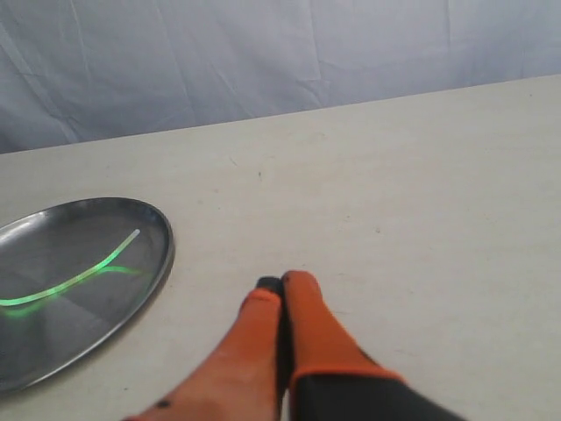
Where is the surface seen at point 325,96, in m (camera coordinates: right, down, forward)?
(0.081, -0.171, 0.763)

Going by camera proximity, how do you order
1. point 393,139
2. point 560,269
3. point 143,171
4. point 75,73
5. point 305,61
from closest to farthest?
1. point 560,269
2. point 393,139
3. point 143,171
4. point 305,61
5. point 75,73

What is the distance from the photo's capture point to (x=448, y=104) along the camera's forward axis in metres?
0.602

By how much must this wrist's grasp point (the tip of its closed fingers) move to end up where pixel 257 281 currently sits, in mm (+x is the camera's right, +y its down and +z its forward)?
(-21, 45, 263)

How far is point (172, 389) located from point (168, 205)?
0.252 metres

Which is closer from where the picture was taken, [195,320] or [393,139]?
[195,320]

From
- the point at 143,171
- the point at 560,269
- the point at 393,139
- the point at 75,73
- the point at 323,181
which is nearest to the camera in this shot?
the point at 560,269

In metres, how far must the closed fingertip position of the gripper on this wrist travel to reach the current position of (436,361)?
0.214

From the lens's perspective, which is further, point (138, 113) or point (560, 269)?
point (138, 113)

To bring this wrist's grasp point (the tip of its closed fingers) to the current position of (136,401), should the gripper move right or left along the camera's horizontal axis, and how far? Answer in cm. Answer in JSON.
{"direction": "left", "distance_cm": 10.2}

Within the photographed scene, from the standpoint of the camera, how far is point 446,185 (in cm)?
44.9

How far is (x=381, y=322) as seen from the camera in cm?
32.4

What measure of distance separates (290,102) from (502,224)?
47.1 cm

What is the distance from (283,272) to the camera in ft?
1.270

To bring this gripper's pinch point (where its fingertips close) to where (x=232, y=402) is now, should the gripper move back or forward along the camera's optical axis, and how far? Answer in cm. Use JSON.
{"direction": "back", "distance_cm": 5.8}

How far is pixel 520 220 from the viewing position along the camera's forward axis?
0.387m

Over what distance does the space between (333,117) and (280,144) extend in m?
0.098

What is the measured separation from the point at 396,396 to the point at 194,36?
0.751m

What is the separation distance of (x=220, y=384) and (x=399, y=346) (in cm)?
26.7

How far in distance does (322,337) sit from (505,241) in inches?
13.30

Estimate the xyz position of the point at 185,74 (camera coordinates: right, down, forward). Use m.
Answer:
(-0.169, -0.212, 0.780)

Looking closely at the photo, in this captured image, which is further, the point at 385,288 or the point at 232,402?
the point at 385,288

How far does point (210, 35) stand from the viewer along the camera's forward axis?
0.731 metres

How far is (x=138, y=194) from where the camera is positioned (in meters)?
0.552

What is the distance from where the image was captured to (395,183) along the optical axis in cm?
46.9

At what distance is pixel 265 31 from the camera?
713 millimetres

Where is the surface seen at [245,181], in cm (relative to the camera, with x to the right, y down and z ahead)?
(-4.1, -1.4, 53.0)
